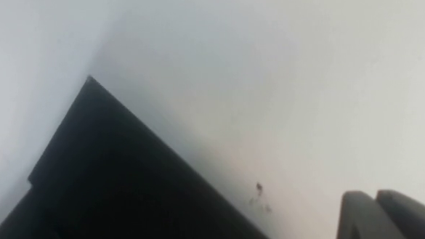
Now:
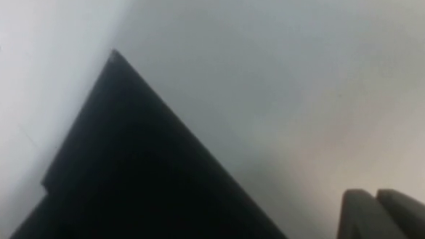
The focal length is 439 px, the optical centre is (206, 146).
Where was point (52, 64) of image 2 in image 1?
[25, 107]
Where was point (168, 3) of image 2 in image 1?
[120, 63]
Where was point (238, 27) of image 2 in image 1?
[171, 80]
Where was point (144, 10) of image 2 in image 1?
[102, 68]
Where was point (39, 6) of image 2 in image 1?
[16, 64]
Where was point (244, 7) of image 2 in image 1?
[175, 66]
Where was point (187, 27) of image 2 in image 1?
[134, 80]
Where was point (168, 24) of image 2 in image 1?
[119, 78]
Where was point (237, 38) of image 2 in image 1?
[170, 87]
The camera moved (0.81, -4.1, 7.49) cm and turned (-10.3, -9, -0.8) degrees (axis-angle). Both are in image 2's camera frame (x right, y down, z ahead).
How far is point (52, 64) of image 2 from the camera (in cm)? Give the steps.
Match in image 1: (25, 107)
Lens distortion: small
Without the rotation = (25, 107) rotated by (10.3, 9, 0.8) degrees = (98, 27)
Shift in x = 98 - 52 = 46 px
Pixels from centre = 98 - 206 = -108 px
Depth = (focal length * move right - pixels from centre * move ahead) / shift = (439 * 0.81 - (-108) * 7.49) / 46 = (355.59 - (-808.92)) / 46 = 1164.51 / 46 = 25.3 cm
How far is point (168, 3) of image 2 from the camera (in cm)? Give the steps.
Match in image 1: (120, 63)
Lens distortion: small
Without the rotation = (120, 63) rotated by (10.3, 9, 0.8) degrees = (189, -21)
Shift in y = -21 - 3 = -24 px
Pixels from centre = -21 - 146 = -167 px
Depth = (focal length * move down - pixels from centre * move ahead) / shift = (439 * (-4.1) - (-167) * 7.49) / (-24) = (-1799.9 - (-1250.83)) / (-24) = -549.07 / (-24) = 22.9 cm
